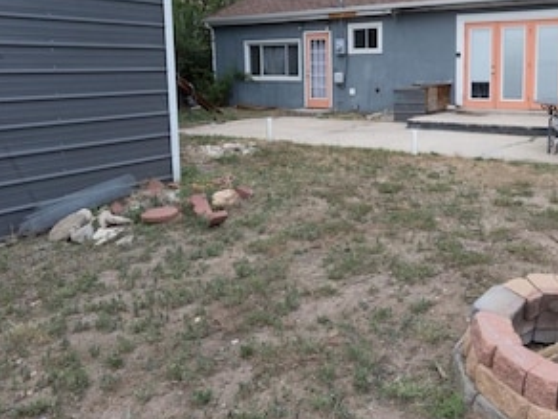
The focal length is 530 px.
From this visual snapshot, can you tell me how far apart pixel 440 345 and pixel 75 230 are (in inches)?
131

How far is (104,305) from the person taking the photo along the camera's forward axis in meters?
3.39

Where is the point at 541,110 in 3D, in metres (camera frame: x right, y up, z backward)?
(5.41, 2.02, -9.89)

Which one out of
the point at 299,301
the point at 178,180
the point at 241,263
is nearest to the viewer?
the point at 299,301

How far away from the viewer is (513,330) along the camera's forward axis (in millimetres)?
2040

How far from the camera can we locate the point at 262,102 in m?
14.8

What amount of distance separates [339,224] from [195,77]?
11.9 metres

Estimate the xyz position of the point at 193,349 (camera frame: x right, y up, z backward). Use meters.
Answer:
(-0.37, -0.66, -2.80)

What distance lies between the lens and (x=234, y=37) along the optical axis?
1506 centimetres

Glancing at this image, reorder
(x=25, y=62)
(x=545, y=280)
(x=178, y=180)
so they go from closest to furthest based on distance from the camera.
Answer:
(x=545, y=280)
(x=25, y=62)
(x=178, y=180)

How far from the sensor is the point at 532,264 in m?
3.25

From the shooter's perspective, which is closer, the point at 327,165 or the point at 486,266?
the point at 486,266

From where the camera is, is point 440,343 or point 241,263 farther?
point 241,263

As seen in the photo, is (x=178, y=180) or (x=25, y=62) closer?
(x=25, y=62)

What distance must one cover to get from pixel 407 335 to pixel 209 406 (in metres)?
0.96

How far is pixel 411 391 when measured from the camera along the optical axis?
2.20 metres

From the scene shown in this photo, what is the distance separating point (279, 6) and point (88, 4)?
10034 millimetres

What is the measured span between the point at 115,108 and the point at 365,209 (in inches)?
108

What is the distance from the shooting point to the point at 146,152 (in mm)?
6009

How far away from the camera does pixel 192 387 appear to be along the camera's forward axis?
2.49 meters

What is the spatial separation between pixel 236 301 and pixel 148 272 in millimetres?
852

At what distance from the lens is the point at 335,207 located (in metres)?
4.94

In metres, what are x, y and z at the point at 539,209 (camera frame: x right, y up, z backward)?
(2.32, -0.01, -4.37)
